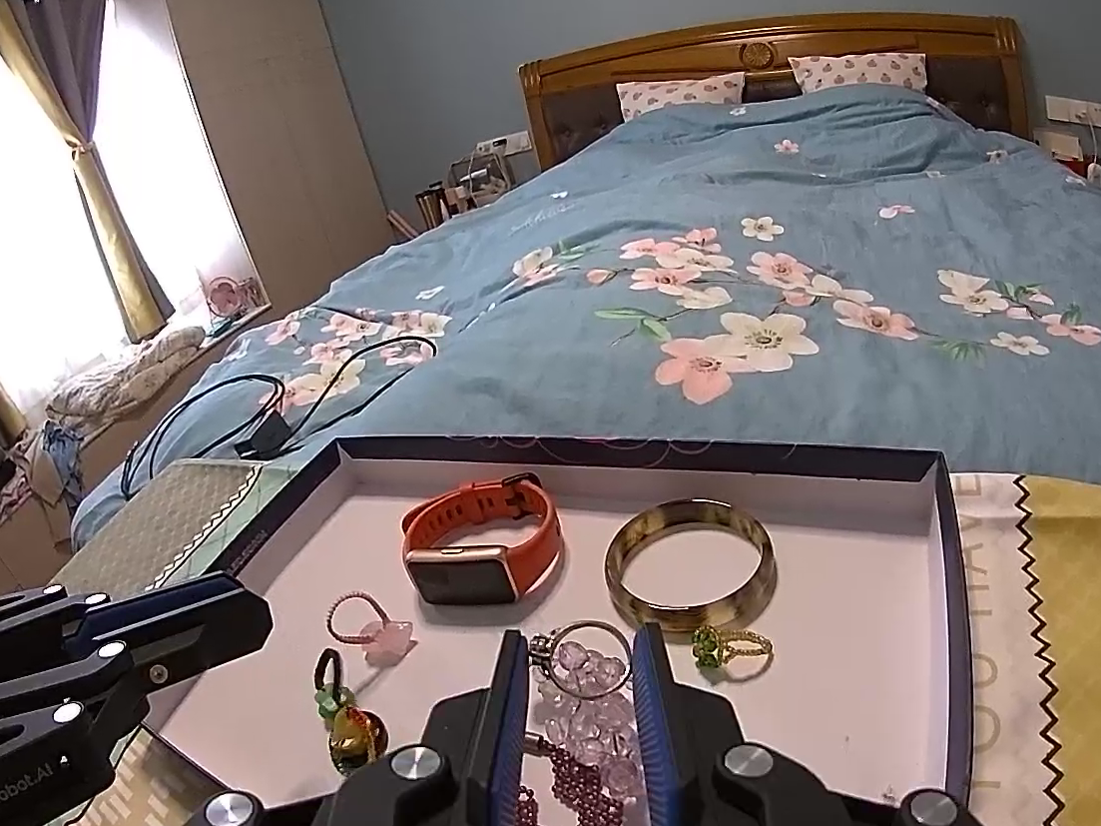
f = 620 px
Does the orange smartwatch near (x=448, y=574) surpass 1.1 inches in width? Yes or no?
Yes.
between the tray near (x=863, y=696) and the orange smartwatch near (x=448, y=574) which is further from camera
orange smartwatch
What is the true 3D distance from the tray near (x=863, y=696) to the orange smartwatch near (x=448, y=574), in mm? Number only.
154
